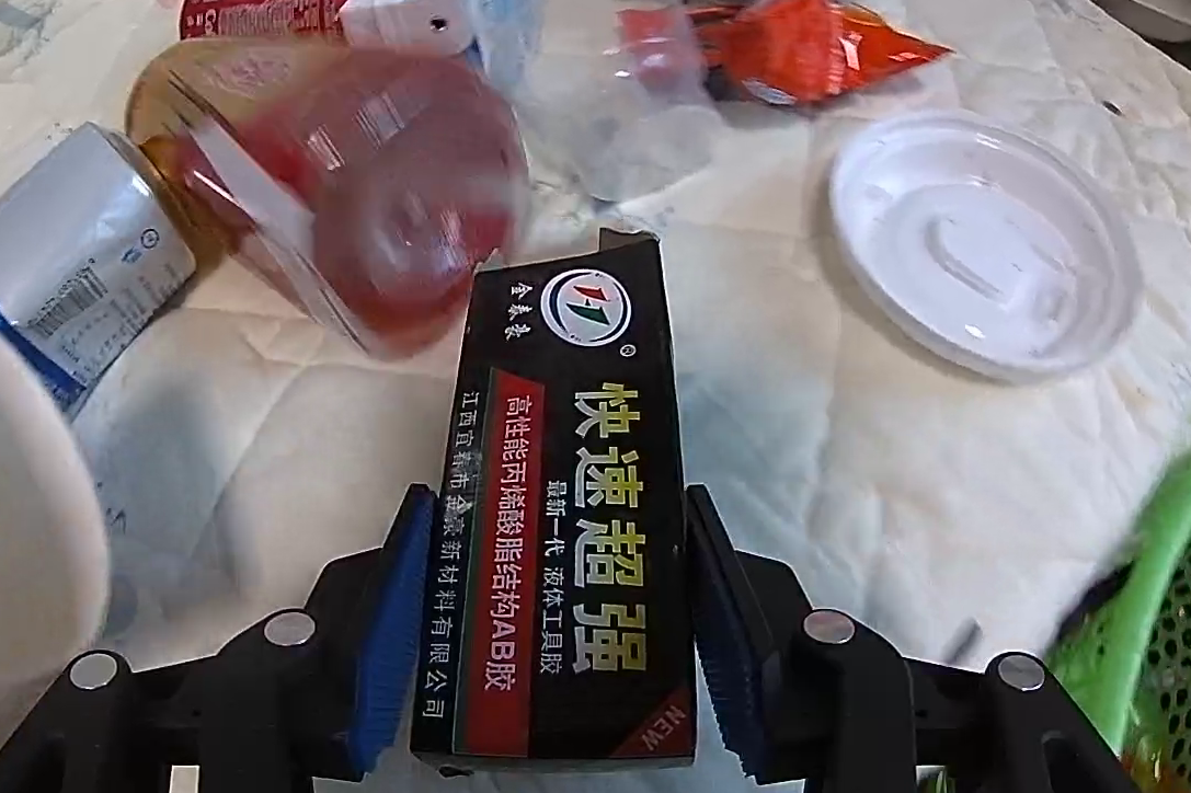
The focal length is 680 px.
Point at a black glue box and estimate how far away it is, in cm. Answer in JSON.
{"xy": [565, 520], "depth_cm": 10.9}
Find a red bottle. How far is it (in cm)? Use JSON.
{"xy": [357, 214], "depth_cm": 14.0}
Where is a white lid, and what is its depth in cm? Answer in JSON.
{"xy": [982, 257], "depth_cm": 16.5}
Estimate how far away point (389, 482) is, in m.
0.154
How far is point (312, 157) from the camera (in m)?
0.129
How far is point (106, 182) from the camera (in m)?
0.157
